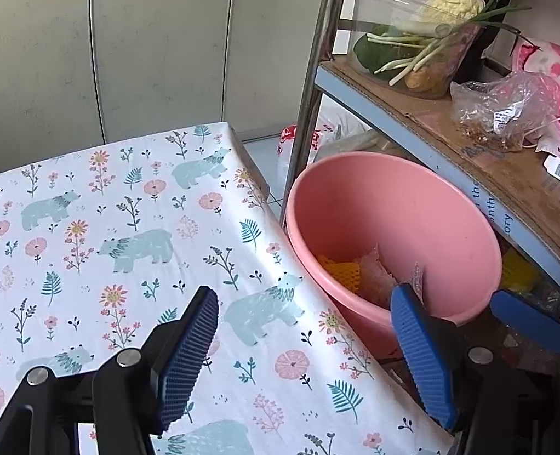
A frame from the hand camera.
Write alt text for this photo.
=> A robot gripper's view of a table covered with an animal and flower print, beside a pink tub and a shelf holding vegetables.
Work out how far the metal shelf at column 502, row 173 is from the camera's viewpoint. In cm, please.
=> 34.5 centimetres
Which has more distance from the camera: the surface at column 39, row 255 or the surface at column 34, row 62?
=> the surface at column 34, row 62
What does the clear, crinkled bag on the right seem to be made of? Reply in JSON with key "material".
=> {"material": "plastic"}
which of the pink bucket at column 420, row 211 and the surface at column 63, row 233 does the camera see from farther away
=> the pink bucket at column 420, row 211
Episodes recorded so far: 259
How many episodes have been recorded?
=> 259 episodes
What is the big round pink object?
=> It is a pink bucket or tub with a few items inside.
depth from camera for the surface at column 238, row 12
In cm, please.
=> 82.6 centimetres
